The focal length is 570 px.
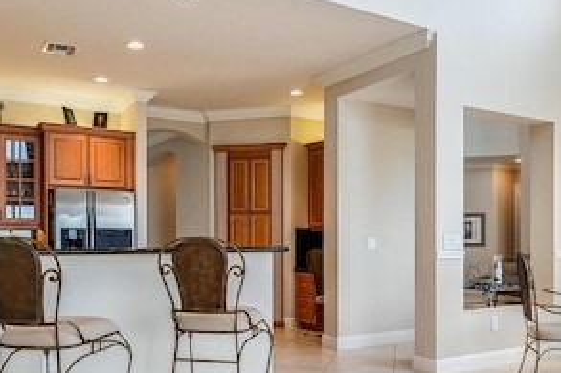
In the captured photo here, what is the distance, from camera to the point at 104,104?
688cm

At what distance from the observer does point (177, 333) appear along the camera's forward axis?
2844mm

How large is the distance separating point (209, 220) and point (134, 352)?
450 centimetres

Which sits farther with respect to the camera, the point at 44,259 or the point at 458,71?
the point at 458,71

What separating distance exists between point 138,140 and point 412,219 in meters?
3.27

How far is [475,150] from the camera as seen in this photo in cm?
1009

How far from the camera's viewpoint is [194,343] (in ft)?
11.0

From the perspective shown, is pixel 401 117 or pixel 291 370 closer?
pixel 291 370

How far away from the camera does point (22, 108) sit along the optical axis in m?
6.50

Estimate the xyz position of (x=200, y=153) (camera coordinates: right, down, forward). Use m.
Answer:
(-1.13, -0.42, 7.94)

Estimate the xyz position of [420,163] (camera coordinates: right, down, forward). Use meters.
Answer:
(1.20, -0.18, 5.02)

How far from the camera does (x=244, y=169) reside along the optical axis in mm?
7591

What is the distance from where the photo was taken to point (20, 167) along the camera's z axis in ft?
20.3

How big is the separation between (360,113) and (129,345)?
3.87 m

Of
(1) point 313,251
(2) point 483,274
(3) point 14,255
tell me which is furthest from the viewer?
(2) point 483,274

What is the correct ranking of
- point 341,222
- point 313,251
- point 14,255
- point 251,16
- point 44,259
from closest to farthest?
1. point 14,255
2. point 44,259
3. point 251,16
4. point 341,222
5. point 313,251

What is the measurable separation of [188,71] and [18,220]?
2.49 m

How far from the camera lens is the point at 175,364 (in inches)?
120

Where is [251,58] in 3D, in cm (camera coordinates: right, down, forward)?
(-28, -116, 541)

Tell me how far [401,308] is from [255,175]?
259 cm

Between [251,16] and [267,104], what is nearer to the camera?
[251,16]

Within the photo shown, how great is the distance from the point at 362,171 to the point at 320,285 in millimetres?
1631

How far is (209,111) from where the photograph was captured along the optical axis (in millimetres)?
7670
